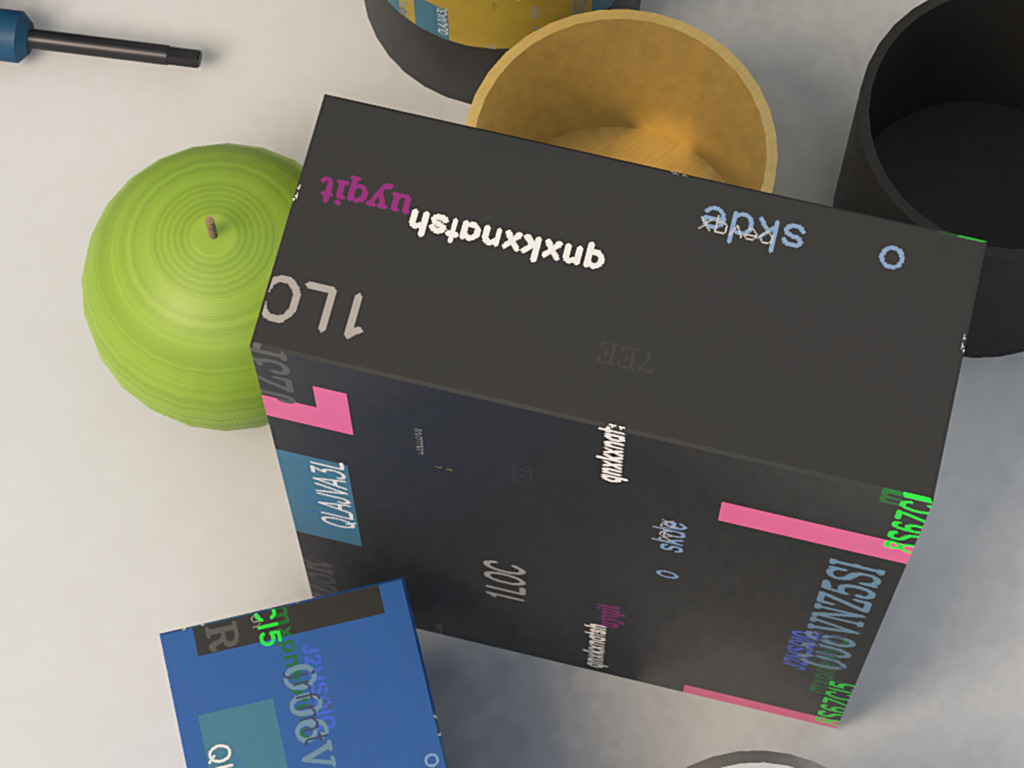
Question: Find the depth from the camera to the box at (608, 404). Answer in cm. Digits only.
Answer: 63.9

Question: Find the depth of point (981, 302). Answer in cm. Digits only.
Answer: 82.7

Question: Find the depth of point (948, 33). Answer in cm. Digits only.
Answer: 84.5

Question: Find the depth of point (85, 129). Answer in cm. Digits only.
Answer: 89.5

